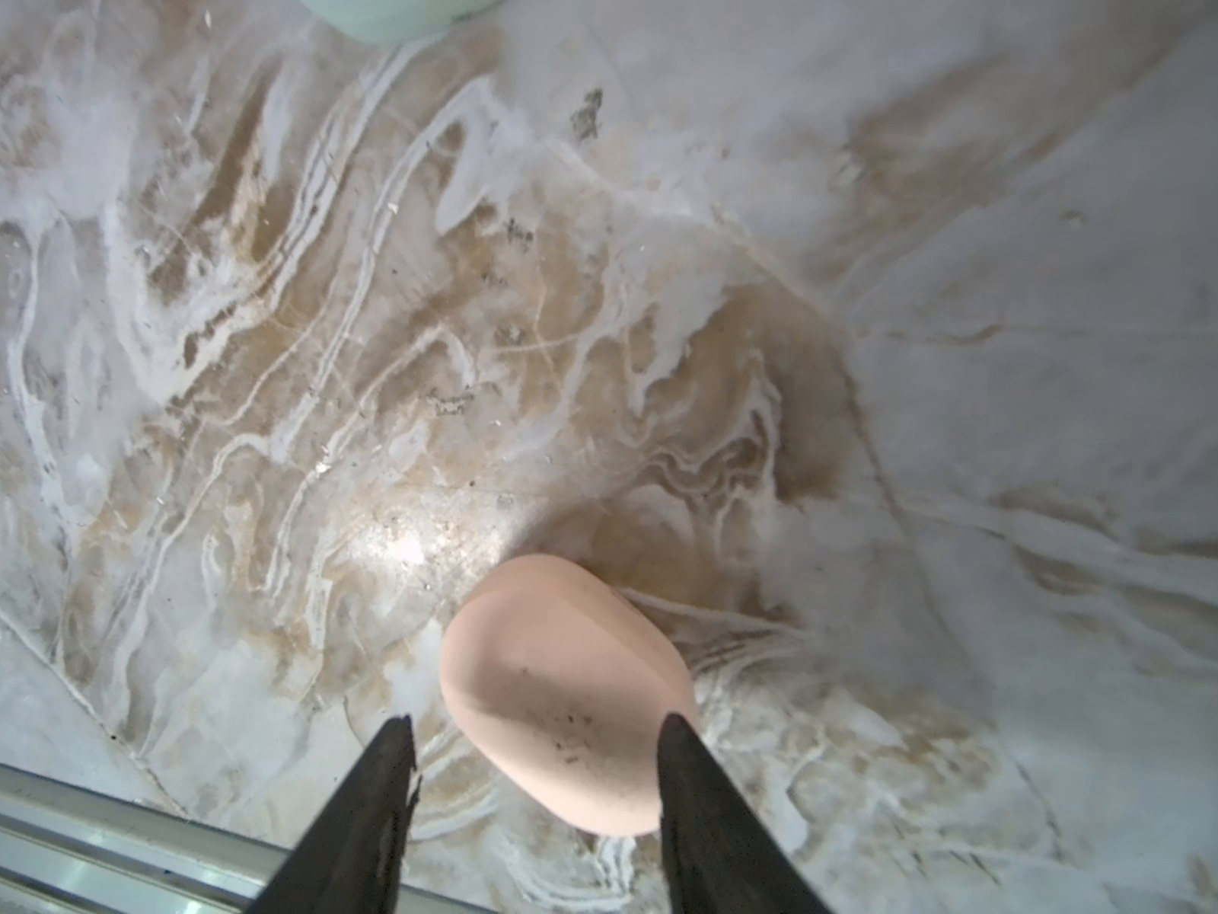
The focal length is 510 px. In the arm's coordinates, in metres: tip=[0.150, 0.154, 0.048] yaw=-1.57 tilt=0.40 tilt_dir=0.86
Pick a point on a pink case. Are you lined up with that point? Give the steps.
Pink case: at (553, 633)
Going straight down, the gripper lands at: (543, 716)
Gap right in the picture ≈ 0.001 m
Gap up in the picture ≈ 0.015 m
Picture right, in the arm's axes = (cos(yaw), sin(yaw)) = (cos(-1.57), sin(-1.57)) = (0.001, -1.000)
Picture up, in the arm's axes = (-sin(yaw), cos(yaw)) = (1.000, 0.001)
Move = gap right · picture right + gap up · picture up = 0.001 · (0.001, -1.000) + 0.015 · (1.000, 0.001) = (0.015, -0.001) m
New position = tip + move = (0.150, 0.154) + (0.015, -0.001) = (0.165, 0.153) m
Length of the move = √(0.015² + (-0.001)²) = 0.015 m
Lined up (within 0.02 m)? 0.015 < 0.02, so yes
